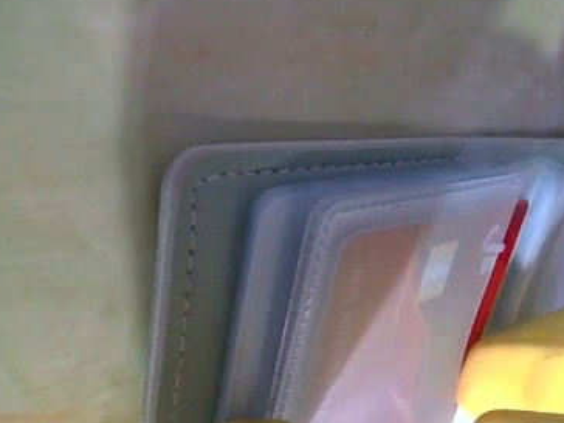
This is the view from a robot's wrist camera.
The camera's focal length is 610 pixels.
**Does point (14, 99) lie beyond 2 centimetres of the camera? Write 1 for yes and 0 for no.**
1

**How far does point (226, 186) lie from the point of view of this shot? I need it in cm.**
Around 7.8 centimetres.

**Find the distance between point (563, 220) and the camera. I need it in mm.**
Around 134 millimetres.

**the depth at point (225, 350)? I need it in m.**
Around 0.086 metres.

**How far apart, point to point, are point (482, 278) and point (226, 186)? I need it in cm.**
Around 6.3 centimetres.

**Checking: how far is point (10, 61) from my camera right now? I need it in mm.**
Around 59 millimetres.

